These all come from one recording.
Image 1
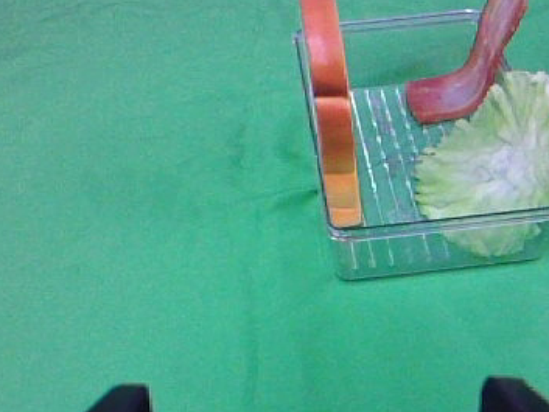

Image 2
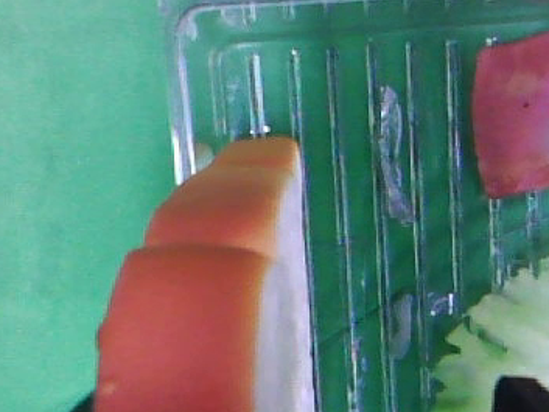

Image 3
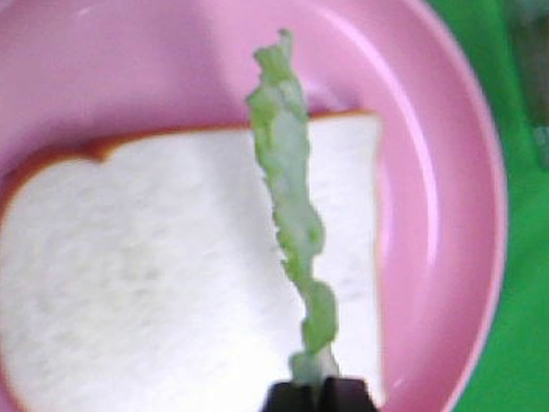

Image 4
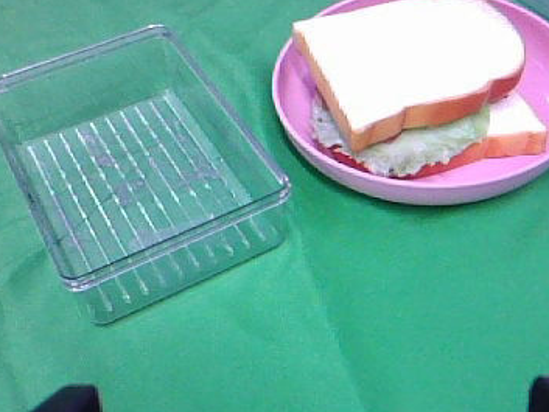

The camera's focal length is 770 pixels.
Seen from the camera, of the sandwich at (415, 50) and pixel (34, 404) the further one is the sandwich at (415, 50).
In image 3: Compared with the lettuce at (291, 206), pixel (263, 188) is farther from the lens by 119 mm.
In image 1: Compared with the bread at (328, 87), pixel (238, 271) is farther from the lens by 63 mm.
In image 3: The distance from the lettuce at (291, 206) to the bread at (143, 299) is 120 mm.
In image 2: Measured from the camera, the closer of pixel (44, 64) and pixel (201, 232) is pixel (201, 232).
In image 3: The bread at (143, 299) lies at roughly 241 mm from the camera.
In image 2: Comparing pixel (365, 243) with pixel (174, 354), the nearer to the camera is pixel (174, 354).
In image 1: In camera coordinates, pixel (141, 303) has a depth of 438 mm.
